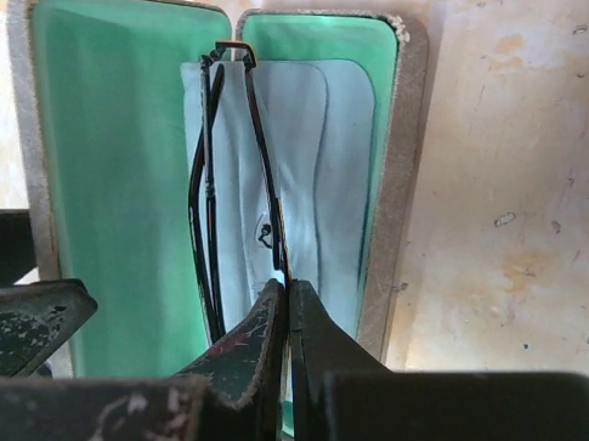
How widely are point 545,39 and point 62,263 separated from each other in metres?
0.142

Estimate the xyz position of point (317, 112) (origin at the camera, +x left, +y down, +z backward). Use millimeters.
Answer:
(-7, -34, -150)

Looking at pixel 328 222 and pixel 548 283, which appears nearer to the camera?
pixel 548 283

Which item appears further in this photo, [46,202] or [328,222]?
[328,222]

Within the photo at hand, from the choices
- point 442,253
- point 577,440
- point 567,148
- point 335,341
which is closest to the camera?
point 577,440

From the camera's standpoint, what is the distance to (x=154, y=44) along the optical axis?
14.8 cm

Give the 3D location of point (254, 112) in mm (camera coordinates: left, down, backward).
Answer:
(12, -33, -145)

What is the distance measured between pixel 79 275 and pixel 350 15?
109mm

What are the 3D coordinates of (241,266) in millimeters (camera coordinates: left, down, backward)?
(18, 15, -157)

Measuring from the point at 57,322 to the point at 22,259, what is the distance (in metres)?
0.049

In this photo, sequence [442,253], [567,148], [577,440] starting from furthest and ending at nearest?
[442,253] → [567,148] → [577,440]

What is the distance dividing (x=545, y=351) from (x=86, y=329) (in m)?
0.137

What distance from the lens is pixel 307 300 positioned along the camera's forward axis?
122 mm

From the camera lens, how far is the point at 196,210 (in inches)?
5.86

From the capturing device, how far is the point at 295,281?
143mm

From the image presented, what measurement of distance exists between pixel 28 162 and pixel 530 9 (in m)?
0.137

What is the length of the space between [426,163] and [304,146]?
0.039 m

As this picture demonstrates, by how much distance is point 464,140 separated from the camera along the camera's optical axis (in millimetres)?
132

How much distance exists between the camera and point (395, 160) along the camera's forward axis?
13.9 centimetres

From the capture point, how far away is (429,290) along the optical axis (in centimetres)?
15.0

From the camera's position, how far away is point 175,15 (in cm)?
14.9

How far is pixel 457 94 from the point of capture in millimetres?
131
